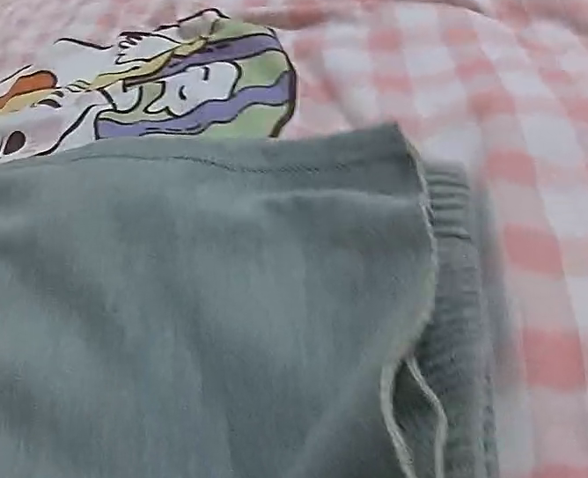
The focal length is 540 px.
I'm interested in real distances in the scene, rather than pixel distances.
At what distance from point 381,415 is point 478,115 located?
0.14 metres

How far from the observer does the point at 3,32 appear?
1.464 ft

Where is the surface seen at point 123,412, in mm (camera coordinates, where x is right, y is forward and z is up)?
(-41, 121, -41)

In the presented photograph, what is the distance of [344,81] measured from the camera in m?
0.23

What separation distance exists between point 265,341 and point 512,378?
0.06 meters

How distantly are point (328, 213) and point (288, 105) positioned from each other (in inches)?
3.80

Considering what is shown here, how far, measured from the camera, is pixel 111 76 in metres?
0.32

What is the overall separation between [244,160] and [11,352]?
0.291 feet

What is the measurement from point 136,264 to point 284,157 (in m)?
0.05

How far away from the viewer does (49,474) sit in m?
0.11

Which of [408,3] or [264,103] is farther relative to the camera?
[408,3]

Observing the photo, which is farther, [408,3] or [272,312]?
[408,3]

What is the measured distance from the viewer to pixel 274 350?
12.6cm

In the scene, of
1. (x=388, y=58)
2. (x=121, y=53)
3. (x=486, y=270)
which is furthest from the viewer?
(x=121, y=53)

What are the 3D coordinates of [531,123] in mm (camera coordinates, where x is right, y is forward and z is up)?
(87, 183, 46)

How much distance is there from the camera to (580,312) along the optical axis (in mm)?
128

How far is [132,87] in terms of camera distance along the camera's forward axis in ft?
0.92

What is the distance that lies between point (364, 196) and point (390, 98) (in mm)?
87

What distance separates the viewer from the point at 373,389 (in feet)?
0.34

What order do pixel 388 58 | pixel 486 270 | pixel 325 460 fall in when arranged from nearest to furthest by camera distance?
pixel 325 460 < pixel 486 270 < pixel 388 58

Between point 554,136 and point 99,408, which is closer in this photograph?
point 99,408

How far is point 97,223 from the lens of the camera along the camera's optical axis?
156 millimetres

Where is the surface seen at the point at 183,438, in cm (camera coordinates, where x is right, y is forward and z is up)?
(-2.5, 11.6, -4.5)
